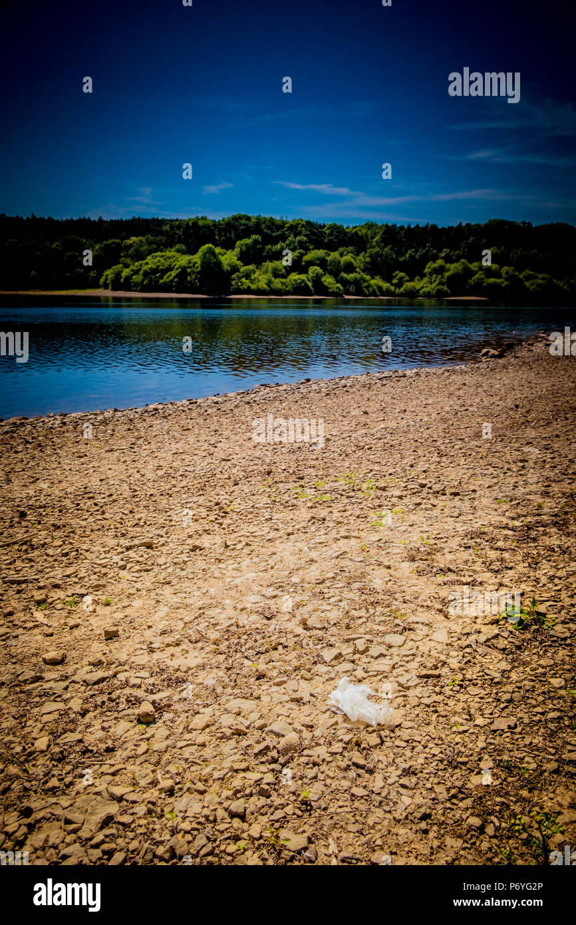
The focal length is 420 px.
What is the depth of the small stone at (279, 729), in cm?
402.0
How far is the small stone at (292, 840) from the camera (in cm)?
313.1
